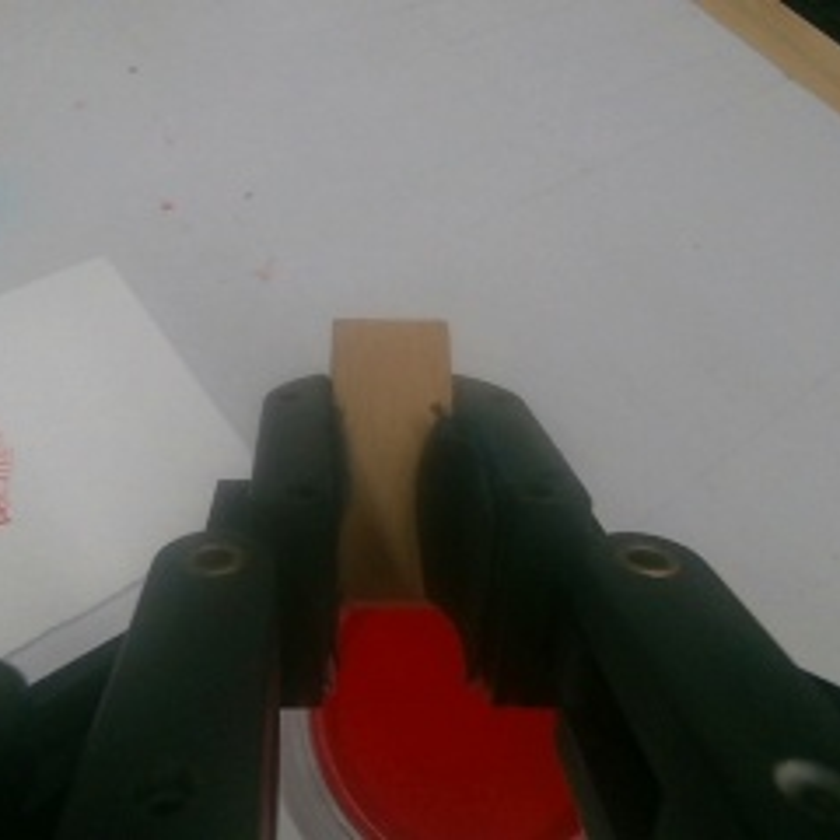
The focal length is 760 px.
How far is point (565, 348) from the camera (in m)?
0.259
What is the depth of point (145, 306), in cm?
24.2
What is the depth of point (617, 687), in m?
0.063
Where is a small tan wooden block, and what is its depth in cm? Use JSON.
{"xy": [390, 355], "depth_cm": 11.3}
